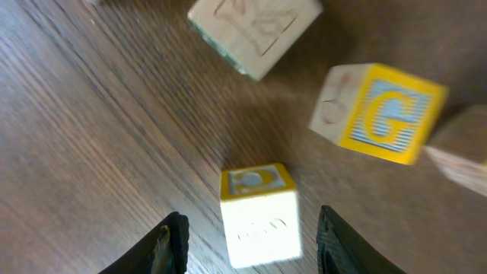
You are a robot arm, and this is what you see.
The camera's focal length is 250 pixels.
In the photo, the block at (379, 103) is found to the right of the gripper.
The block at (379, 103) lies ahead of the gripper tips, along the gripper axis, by 1.2 centimetres.
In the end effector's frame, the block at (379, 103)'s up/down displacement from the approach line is 4.5 centimetres up.
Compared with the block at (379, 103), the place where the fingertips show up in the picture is lower.
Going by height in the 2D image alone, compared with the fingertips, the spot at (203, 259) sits lower.
